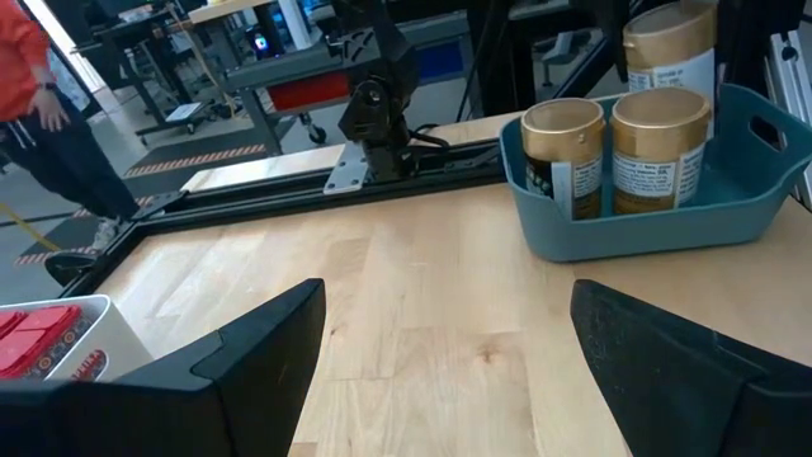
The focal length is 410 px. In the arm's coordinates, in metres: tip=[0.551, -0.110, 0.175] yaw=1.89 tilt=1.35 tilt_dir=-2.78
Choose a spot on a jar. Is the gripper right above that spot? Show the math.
Jar: pixel (673, 51)
Going straight down, the gripper lands: below the picture
Gap right in the picture: about 0.174 m
Gap up in the picture: about 0.223 m
Picture right, in the arm's axes = (cos(yaw), sin(yaw)) = (cos(1.89), sin(1.89)) = (-0.314, 0.949)
Picture up, in the arm's axes = (-sin(yaw), cos(yaw)) = (-0.949, -0.314)
Move = gap right * picture right + gap up * picture up = 0.174 * (-0.314, 0.949) + 0.223 * (-0.949, -0.314) = (-0.266, 0.095) m
Goal = tip + move = (0.551, -0.110) + (-0.266, 0.095) = (0.285, -0.015) m
Length of the move = sqrt((-0.266)^2 + 0.095^2) = 0.282 m
Lined up (within 0.02 m)? 0.282 >= 0.02, so no
